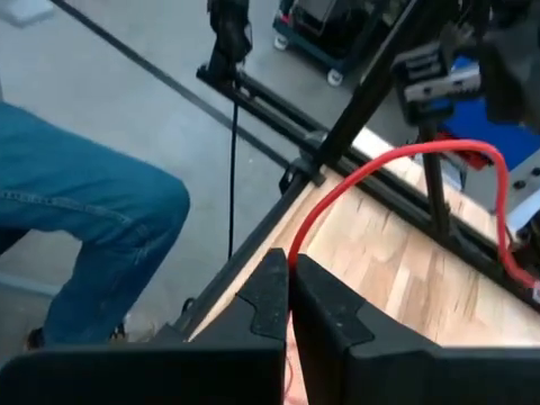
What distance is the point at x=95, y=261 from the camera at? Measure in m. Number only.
0.665
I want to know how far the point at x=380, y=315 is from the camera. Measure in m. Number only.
0.068
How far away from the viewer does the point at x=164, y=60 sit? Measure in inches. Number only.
76.2
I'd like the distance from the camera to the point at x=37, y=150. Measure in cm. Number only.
57.8
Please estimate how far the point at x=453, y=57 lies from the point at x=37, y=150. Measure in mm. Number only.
601
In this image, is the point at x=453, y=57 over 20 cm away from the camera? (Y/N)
Y
